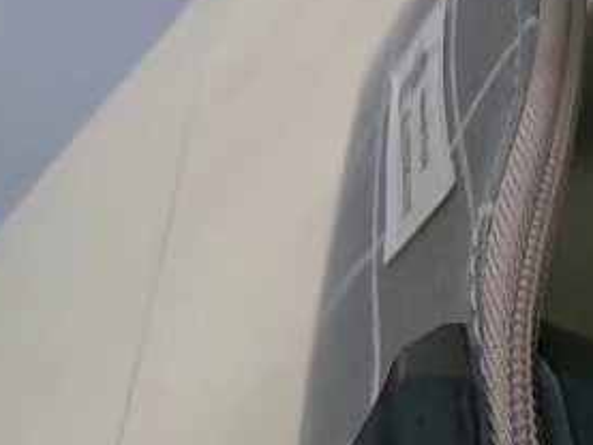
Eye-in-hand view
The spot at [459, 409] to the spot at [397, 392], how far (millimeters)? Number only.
6
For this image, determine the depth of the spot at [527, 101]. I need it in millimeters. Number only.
101
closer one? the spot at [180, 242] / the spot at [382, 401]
spot at [382, 401]
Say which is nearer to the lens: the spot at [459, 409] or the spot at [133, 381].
spot at [459, 409]
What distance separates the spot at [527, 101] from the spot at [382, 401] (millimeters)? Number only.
46
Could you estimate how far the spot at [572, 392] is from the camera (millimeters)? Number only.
69
